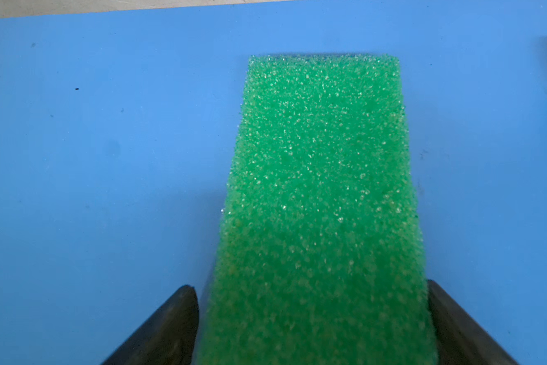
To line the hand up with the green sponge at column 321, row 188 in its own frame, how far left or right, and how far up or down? 0.3 in right and 1.1 in up.
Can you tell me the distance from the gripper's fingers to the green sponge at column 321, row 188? 1.5 in.
